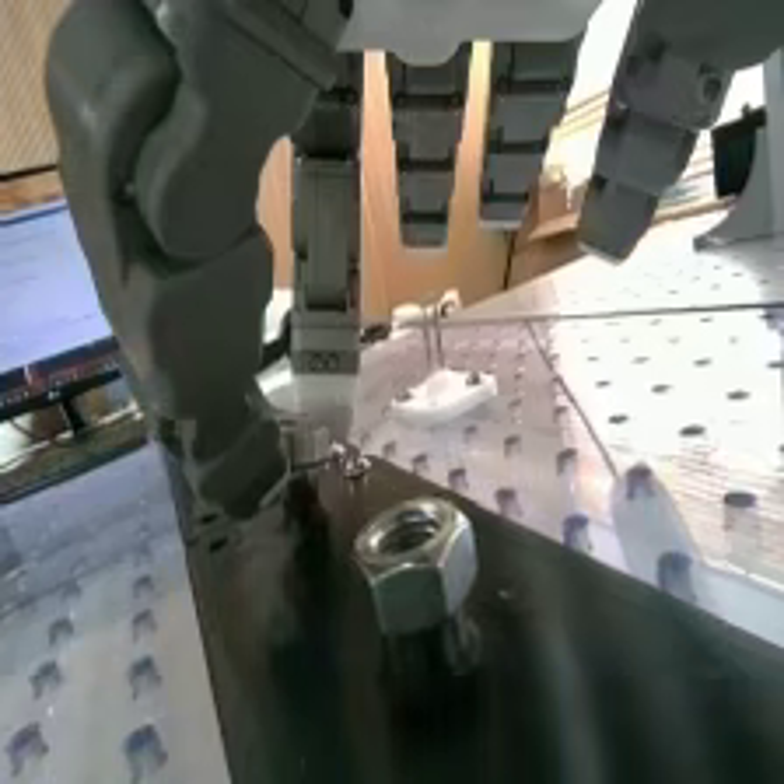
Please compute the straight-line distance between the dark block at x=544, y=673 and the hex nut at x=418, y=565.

2.3 centimetres.

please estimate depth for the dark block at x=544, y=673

7.3 centimetres.

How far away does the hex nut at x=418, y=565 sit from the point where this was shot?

7.2 centimetres.

